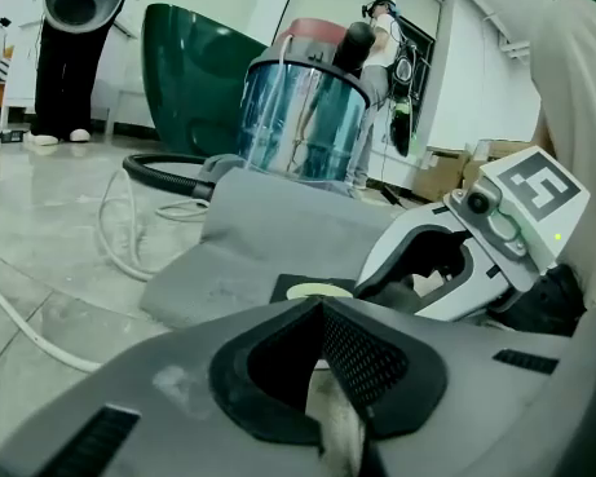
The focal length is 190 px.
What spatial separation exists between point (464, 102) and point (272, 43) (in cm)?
208.0

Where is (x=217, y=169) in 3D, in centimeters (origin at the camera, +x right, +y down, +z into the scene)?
(-15.5, -12.6, 34.4)

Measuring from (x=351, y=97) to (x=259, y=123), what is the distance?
0.643ft

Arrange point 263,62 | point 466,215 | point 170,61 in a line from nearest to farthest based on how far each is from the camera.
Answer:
point 466,215 < point 263,62 < point 170,61

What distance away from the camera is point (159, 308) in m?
0.149

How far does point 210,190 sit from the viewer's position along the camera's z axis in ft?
1.163

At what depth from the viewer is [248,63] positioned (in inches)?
23.20

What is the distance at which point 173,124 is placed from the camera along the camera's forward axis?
689 millimetres

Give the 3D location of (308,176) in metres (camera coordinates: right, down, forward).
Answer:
(0.020, -0.122, 0.370)

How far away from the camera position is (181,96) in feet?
2.002

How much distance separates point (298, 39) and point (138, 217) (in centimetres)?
42.9

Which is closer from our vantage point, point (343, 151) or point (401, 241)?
point (401, 241)

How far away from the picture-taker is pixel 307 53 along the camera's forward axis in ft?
0.851

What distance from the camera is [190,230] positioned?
27.5 centimetres

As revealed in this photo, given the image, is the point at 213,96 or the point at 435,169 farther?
the point at 435,169

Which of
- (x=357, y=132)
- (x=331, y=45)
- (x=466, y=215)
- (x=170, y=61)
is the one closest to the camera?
(x=466, y=215)

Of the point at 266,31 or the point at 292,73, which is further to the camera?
the point at 266,31

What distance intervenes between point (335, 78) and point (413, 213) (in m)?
0.312

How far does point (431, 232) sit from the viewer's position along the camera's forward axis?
0.140 metres

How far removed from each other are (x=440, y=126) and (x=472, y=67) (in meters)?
0.986

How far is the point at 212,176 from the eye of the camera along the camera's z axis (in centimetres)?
34.6

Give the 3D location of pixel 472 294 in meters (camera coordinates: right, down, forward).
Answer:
(0.118, 0.044, 0.106)

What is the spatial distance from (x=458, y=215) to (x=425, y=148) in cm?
187.7
